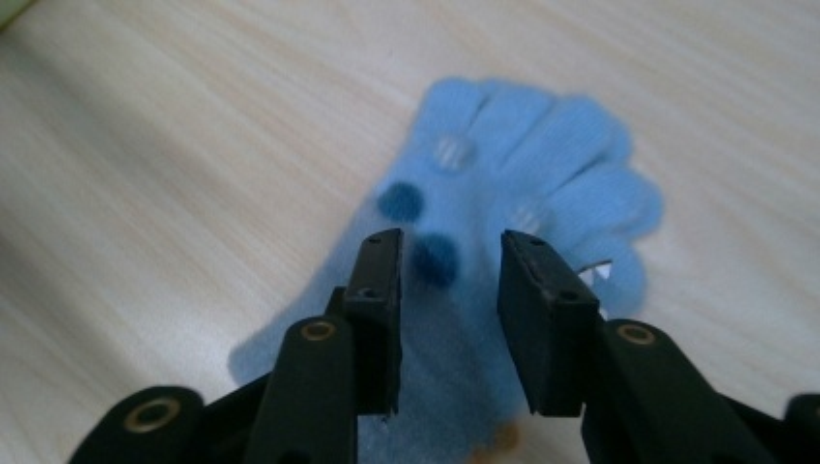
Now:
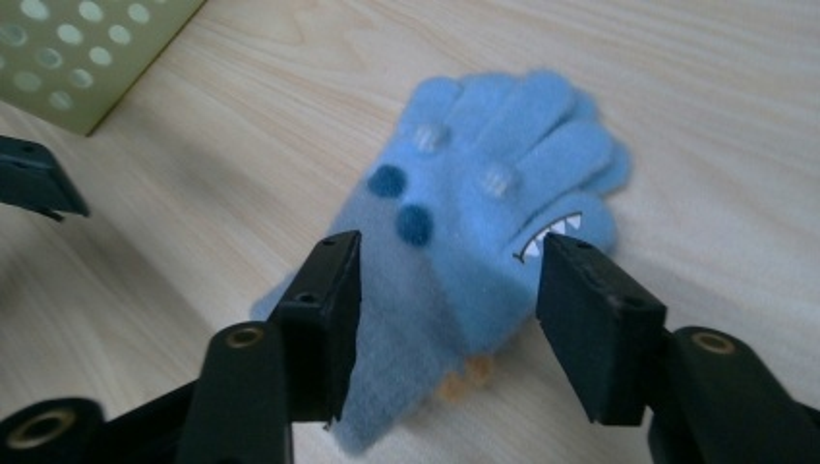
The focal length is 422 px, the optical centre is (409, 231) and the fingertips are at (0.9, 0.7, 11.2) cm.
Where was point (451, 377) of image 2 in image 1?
[479, 452]
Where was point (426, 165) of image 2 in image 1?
[448, 184]
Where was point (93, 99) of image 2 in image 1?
out of view
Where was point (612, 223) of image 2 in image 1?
[641, 273]
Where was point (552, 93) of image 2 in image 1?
[591, 127]
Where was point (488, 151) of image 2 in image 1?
[519, 179]
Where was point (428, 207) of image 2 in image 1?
[452, 237]
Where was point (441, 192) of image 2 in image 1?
[467, 219]
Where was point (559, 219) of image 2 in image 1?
[589, 267]
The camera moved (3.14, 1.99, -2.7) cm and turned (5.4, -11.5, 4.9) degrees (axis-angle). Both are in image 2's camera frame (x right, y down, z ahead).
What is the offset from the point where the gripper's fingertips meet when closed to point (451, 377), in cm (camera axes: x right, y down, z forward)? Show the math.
Match in image 1: (479, 452)
Lens distortion: small
Corrected for the turn = (479, 452) rotated by (-5.4, 11.5, -4.9) degrees = (601, 510)
Disparity in x = 601 − 451 = 150 px
Pixels from centre = 601 − 409 = 192 px
Depth = (focal length × move right − pixels from centre × move ahead) / disparity = (422 × 3.14 − 192 × (-2.7)) / 150 = (1325.08 − (-518.4)) / 150 = 1843.48 / 150 = 12.3 cm
Right of the camera = (x − centre x) × depth / focal length = (451 − 409) × 12.3 / 422 = 1.2 cm
Down from the camera = (y − centre y) × depth / focal length = (377 − 231) × 12.3 / 422 = 4.3 cm
From the fingertips = (right, down, depth) − fingertips = (1.2, 4.3, 12.3) − (0.9, 0.7, 11.2) = (0.3, 3.6, 1.1) cm
Is that point where the fingertips would close? no
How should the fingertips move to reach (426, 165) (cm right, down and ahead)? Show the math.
Match in image 1: (448, 184)
Lens distortion: small
Corrected for the turn = (448, 184) rotated by (-5.4, 11.5, -4.9) degrees = (533, 216)
Disparity in x = 533 − 426 = 107 px
Pixels from centre = 533 − 409 = 124 px
Depth = (focal length × move right − pixels from centre × move ahead) / disparity = (422 × 3.14 − 124 × (-2.7)) / 107 = (1325.08 − (-334.8)) / 107 = 1659.88 / 107 = 15.5 cm
Right of the camera = (x − centre x) × depth / focal length = (426 − 409) × 15.5 / 422 = 0.6 cm
Down from the camera = (y − centre y) × depth / focal length = (165 − 231) × 15.5 / 422 = -2.4 cm
From the fingertips = (right, down, depth) − fingertips = (0.6, -2.4, 15.5) − (0.9, 0.7, 11.2) = (-0.3, -3.1, 4.3) cm
Is that point where the fingertips would close? no
